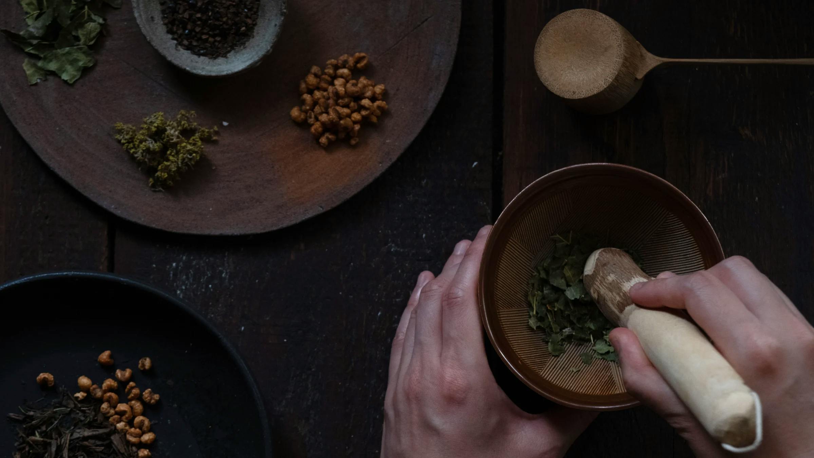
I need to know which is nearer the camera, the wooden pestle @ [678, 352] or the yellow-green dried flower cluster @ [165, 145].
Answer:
The wooden pestle.
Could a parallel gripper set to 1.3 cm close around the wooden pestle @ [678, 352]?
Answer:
No.
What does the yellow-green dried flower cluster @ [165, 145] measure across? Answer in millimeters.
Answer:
60 mm.
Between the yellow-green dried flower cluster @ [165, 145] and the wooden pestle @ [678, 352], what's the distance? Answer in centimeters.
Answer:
44.7 cm.
